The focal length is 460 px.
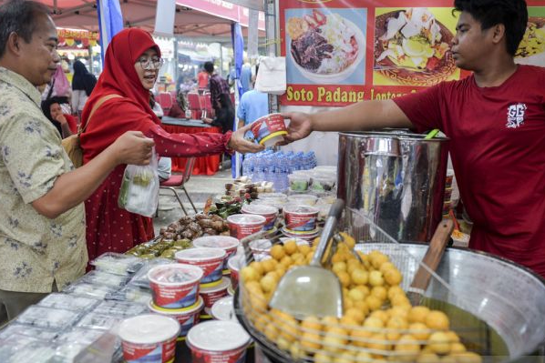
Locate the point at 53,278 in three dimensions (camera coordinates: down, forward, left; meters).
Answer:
(0.39, 1.90, 0.88)

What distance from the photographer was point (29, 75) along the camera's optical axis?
1874 millimetres

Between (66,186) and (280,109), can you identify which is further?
(280,109)

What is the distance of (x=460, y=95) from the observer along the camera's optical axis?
78.9 inches

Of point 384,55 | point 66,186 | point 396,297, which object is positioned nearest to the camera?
point 396,297

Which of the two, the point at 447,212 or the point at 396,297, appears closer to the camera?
the point at 396,297

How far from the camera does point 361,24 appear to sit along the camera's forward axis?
333 centimetres

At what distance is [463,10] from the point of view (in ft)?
6.32

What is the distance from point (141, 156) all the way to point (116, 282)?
516 millimetres

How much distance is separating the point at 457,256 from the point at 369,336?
0.52 m

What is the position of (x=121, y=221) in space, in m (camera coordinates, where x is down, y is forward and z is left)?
(0.23, 2.69, 0.86)

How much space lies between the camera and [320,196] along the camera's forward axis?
9.52 ft

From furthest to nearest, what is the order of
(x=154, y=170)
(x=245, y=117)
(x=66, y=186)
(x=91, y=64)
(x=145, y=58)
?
(x=91, y=64), (x=245, y=117), (x=145, y=58), (x=154, y=170), (x=66, y=186)

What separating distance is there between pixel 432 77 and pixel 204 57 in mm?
20409

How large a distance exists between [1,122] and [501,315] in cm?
169

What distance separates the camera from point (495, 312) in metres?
1.10

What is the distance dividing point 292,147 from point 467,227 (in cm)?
154

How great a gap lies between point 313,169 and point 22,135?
200cm

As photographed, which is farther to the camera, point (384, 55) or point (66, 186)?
point (384, 55)

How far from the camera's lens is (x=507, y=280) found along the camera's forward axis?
3.64 feet

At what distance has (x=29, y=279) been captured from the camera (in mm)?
1854

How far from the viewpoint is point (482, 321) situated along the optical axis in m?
1.08

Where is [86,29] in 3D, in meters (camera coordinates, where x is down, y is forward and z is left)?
(-4.08, 12.75, 4.99)
